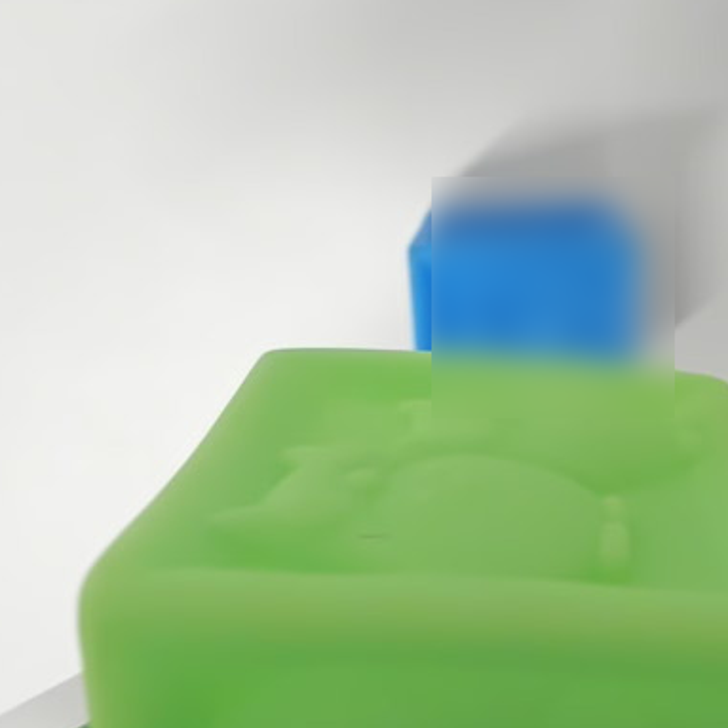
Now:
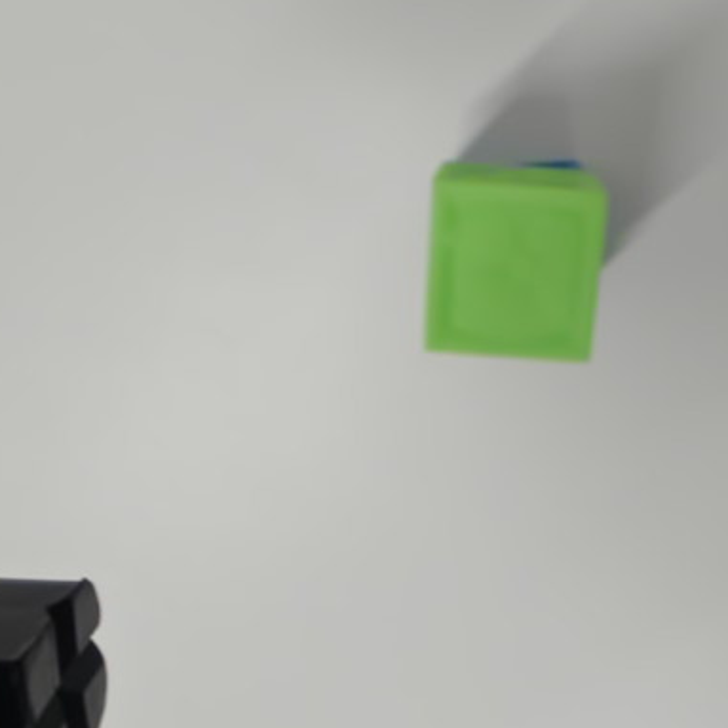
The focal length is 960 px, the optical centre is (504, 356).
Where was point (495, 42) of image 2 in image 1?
[503, 34]
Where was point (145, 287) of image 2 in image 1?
out of view
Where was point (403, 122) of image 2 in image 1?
[366, 146]
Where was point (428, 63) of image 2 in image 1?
[404, 61]
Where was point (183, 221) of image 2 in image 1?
[43, 277]
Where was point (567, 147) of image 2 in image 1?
[602, 188]
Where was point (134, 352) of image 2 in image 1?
out of view
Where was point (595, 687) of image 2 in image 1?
out of view
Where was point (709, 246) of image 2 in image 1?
out of view
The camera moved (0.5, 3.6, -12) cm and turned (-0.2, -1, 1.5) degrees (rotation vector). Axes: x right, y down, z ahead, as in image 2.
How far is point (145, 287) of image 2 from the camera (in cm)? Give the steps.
Same point in image 1: out of view, so can't triangulate
Depth ≈ 40.7 cm
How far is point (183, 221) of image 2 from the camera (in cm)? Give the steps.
Same point in image 1: (43, 277)
Lens distortion: small
With the camera's turn undone = (43, 277) rotated by (0.2, 1, -1.5) degrees = (61, 286)
Disparity in x = 61 - 183 = -122 px
Pixels from centre = 61 - 504 = -443 px
Depth = (focal length × move right - pixels from centre × move ahead) / disparity = (960 × 0.5 - (-443) × (-12)) / (-122) = (480 - 5316) / (-122) = -4836 / (-122) = 39.6 cm
